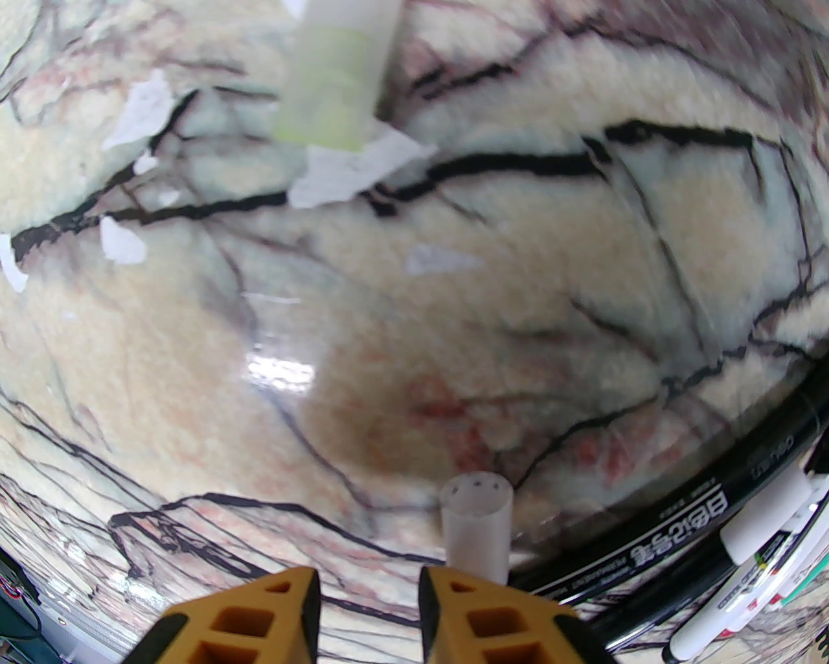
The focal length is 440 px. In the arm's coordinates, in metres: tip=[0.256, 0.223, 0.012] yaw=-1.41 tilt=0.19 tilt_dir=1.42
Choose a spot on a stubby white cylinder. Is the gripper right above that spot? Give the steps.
Stubby white cylinder: pixel (476, 503)
Where the gripper would land: (390, 519)
Offset right in the image ~ 0.019 m
Offset up in the image ~ 0.014 m
Image right, in the arm's axes = (cos(yaw), sin(yaw)) = (cos(-1.41), sin(-1.41)) = (0.160, -0.987)
Image up, in the arm's axes = (-sin(yaw), cos(yaw)) = (0.987, 0.160)
Move = offset right * image right + offset up * image up = 0.019 * (0.160, -0.987) + 0.014 * (0.987, 0.160) = (0.017, -0.017) m
Goal = tip + move = (0.256, 0.223) + (0.017, -0.017) = (0.273, 0.206) m
Length of the move = sqrt(0.017**2 + (-0.017)**2) = 0.024 m
Lined up (within 0.02 m)? 0.024 >= 0.02, so no
